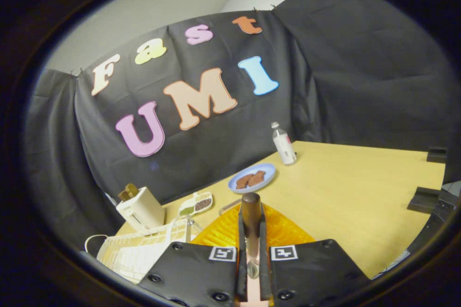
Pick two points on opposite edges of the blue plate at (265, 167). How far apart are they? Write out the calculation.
Actual size: about 20.8 cm
Edge pixels: (229, 188), (275, 169)
Size in the image = sqrt((275 - 229)^2 + (188 - 169)^2) = 50 px
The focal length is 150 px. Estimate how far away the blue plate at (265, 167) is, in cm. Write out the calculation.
Distance = focal length * actual size / size in the image = 150 * 20.8 / 50 = 62.4 cm
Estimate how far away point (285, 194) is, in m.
0.429
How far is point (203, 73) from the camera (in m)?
0.840
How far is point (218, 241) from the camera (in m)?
0.076
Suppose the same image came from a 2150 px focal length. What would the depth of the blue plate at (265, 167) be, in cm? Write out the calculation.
Distance = focal length * actual size / size in the image = 2150 * 20.8 / 50 = 894.4 cm
